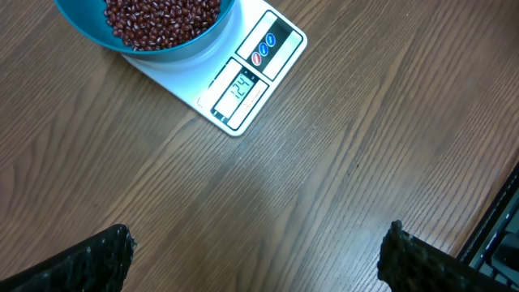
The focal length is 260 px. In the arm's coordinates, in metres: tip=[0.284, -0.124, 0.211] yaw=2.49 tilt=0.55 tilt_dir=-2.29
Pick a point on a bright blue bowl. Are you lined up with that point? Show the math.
Bright blue bowl: pixel (85, 33)
Where the gripper would land: (252, 192)
Error right in the picture ≈ -0.139 m
Error up in the picture ≈ 0.135 m
Picture right, in the arm's axes = (cos(yaw), sin(yaw)) = (cos(2.49), sin(2.49)) = (-0.795, 0.606)
Picture up, in the arm's axes = (-sin(yaw), cos(yaw)) = (-0.606, -0.795)
Move = error right · picture right + error up · picture up = -0.139 · (-0.795, 0.606) + 0.135 · (-0.606, -0.795) = (0.029, -0.192) m
New position = tip + move = (0.284, -0.124) + (0.029, -0.192) = (0.313, -0.316) m
Length of the move = √(0.029² + (-0.192)²) = 0.194 m
Lined up (within 0.02 m)? 0.194 ≥ 0.02, so no
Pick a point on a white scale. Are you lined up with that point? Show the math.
White scale: pixel (244, 84)
Where the gripper would land: (252, 192)
Error right in the picture ≈ -0.011 m
Error up in the picture ≈ 0.124 m
Picture right, in the arm's axes = (cos(yaw), sin(yaw)) = (cos(2.49), sin(2.49)) = (-0.795, 0.606)
Picture up, in the arm's axes = (-sin(yaw), cos(yaw)) = (-0.606, -0.795)
Move = error right · picture right + error up · picture up = -0.011 · (-0.795, 0.606) + 0.124 · (-0.606, -0.795) = (-0.066, -0.105) m
New position = tip + move = (0.284, -0.124) + (-0.066, -0.105) = (0.218, -0.229) m
Length of the move = √((-0.066)² + (-0.105)²) = 0.124 m
Lined up (within 0.02 m)? 0.124 ≥ 0.02, so no
